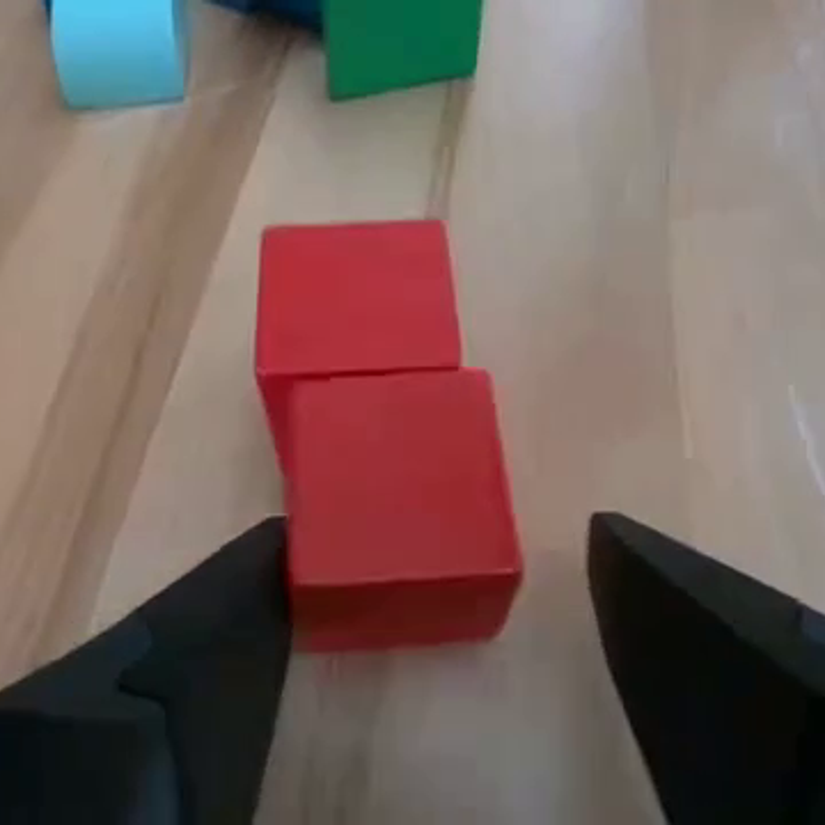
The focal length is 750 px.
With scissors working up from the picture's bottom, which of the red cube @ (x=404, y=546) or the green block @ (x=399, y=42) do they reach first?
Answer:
The red cube
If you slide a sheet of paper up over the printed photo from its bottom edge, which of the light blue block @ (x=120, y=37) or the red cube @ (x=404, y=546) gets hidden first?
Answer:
The red cube
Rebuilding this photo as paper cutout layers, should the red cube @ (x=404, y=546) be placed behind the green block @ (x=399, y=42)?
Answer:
No
